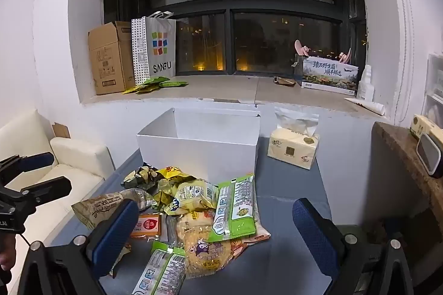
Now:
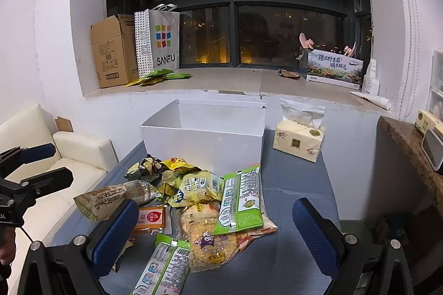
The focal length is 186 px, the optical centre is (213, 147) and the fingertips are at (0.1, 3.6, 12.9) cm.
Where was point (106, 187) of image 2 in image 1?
[103, 195]
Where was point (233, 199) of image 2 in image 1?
[227, 207]
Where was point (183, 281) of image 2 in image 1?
[179, 287]
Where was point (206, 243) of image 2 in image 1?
[201, 250]
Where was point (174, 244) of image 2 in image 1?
[170, 251]
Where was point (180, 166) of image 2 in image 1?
[175, 175]
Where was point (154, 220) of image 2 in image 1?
[150, 228]
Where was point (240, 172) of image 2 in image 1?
[234, 181]
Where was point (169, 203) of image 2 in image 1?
[165, 211]
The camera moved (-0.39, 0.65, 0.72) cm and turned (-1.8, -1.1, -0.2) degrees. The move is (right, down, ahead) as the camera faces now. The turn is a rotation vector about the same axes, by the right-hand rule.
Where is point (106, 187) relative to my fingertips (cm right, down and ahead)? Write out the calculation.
Match in image 1: (103, 195)
Lens distortion: too large to triangulate
Depth by eye: about 28.3 cm
Right of the camera: about -18.9 cm
Down from the camera: about 7.2 cm
Offset = (right, down, depth) - fingertips = (-18.9, 7.2, 28.3) - (0.1, 3.6, 12.9) = (-19.0, 3.6, 15.4) cm
Is that point where the fingertips would close? no
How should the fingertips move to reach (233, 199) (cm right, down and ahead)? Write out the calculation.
Match in image 1: (227, 207)
Lens distortion: small
Corrected for the turn = (227, 207) rotated by (1.8, 1.1, 0.2) degrees = (230, 201)
Parallax in x = 230 - 233 = -3 px, too small to triangulate
Depth by eye: about 28.7 cm
Right of the camera: about 3.2 cm
Down from the camera: about 8.4 cm
Offset = (right, down, depth) - fingertips = (3.2, 8.4, 28.7) - (0.1, 3.6, 12.9) = (3.1, 4.8, 15.8) cm
Is that point where the fingertips would close? no
